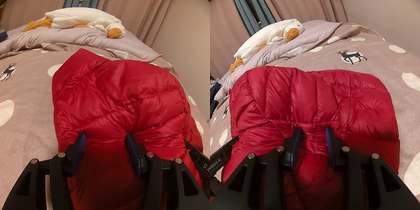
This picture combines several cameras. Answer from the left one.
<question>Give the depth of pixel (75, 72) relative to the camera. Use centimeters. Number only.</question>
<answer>13.1</answer>
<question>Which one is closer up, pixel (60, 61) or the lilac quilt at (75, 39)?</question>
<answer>pixel (60, 61)</answer>
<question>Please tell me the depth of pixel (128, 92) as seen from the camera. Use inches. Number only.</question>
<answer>4.2</answer>
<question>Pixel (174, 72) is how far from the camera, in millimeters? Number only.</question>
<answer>513</answer>
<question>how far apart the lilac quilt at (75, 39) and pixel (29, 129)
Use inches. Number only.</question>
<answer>14.9</answer>
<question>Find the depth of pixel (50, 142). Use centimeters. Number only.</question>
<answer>12.2</answer>
